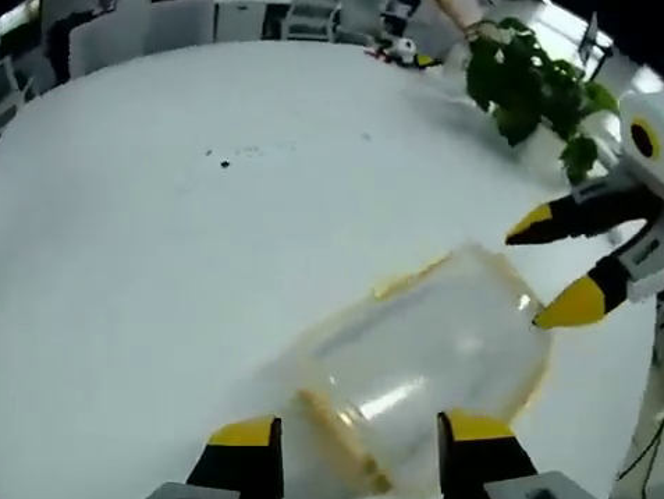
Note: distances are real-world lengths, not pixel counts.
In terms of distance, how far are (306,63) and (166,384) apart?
669 millimetres

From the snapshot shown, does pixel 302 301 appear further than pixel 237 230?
No

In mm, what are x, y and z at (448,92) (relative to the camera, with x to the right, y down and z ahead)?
(314, -451, 703)

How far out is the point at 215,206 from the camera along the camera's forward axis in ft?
0.876

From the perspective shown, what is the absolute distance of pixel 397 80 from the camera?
0.644 metres

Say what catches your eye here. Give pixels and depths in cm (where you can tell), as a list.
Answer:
- white desk (159, 251): 22.5 cm
- clear container (415, 363)
- plant (533, 92): 38.6 cm
- yellow latches (343, 435)

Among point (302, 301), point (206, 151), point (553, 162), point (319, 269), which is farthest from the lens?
point (553, 162)

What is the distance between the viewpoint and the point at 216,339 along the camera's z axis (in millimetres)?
193

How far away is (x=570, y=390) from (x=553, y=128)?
0.479 meters

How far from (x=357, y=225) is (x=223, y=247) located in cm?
12.9

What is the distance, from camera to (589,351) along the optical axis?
0.260 metres

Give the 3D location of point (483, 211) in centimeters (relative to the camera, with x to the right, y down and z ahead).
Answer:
(20.6, -5.7, 36.7)

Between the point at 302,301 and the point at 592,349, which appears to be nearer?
the point at 302,301

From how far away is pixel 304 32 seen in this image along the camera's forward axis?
215.7 cm

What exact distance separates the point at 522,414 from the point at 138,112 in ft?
2.061

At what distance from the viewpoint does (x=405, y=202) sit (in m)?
0.332

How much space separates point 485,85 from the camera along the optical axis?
46.7 cm

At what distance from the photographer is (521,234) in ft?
0.664
